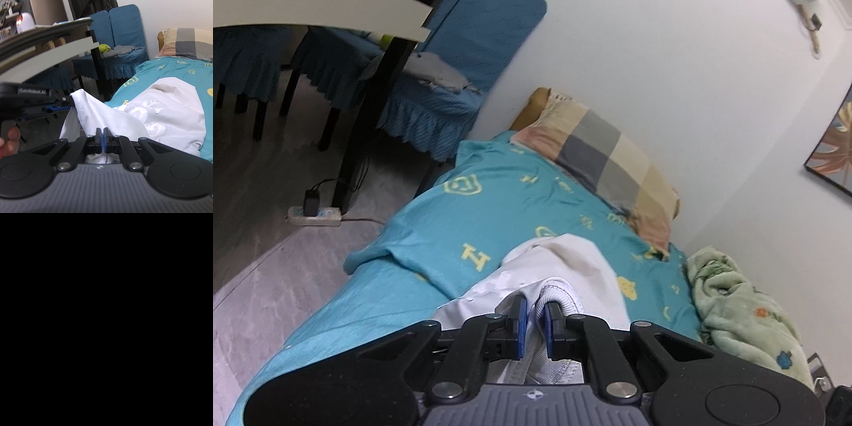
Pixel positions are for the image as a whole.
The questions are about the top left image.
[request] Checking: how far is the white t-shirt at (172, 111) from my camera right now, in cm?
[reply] Somewhere near 24.9 centimeters.
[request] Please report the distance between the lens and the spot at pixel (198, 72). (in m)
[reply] Close to 0.498 meters.
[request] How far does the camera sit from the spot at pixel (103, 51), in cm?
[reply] 110.9 centimeters from the camera.
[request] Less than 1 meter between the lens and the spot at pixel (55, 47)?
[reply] yes
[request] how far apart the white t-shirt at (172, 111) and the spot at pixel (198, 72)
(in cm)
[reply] That's roughly 46.2 centimeters.
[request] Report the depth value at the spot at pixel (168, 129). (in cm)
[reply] 23.1 centimeters.
